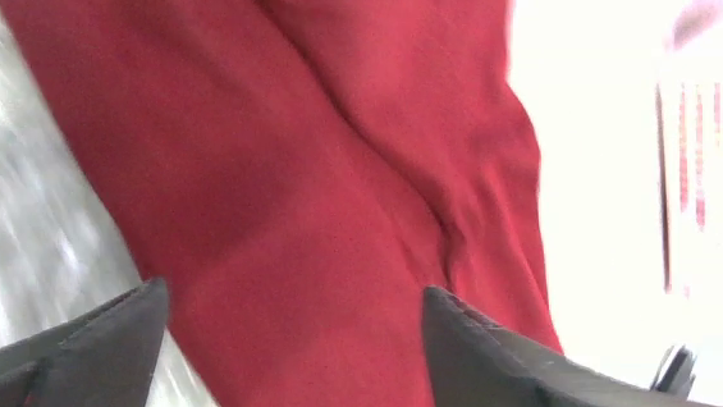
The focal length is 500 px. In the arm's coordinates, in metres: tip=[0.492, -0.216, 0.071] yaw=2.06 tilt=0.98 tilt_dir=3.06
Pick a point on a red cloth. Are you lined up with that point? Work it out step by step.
Red cloth: pixel (325, 207)
Spot straight below the gripper: (214, 271)
Error right in the picture ≈ 0.054 m
Error up in the picture ≈ 0.022 m
Picture right, in the arm's axes = (cos(yaw), sin(yaw)) = (cos(2.06), sin(2.06)) = (-0.470, 0.883)
Picture up, in the arm's axes = (-sin(yaw), cos(yaw)) = (-0.883, -0.470)
Move = error right × picture right + error up × picture up = 0.054 × (-0.470, 0.883) + 0.022 × (-0.883, -0.470) = (-0.045, 0.037) m
New position = tip + move = (0.492, -0.216) + (-0.045, 0.037) = (0.447, -0.179) m
Distance to move = √((-0.045)² + 0.037²) = 0.058 m
Lined up (within 0.02 m)? 0.058 ≥ 0.02, so no
